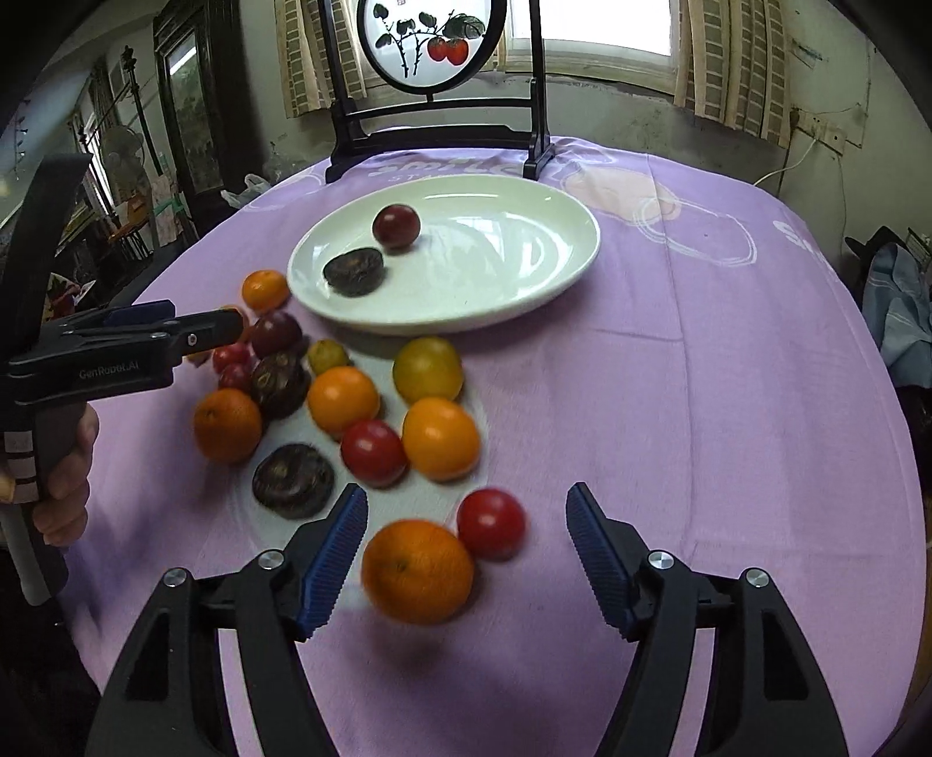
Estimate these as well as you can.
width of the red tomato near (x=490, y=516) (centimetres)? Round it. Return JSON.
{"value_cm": 3}
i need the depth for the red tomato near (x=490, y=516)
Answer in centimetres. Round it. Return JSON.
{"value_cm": 13}
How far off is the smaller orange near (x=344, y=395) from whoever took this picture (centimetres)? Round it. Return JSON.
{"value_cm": 17}
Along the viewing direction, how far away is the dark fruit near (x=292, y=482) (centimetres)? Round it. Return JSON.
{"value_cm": 15}
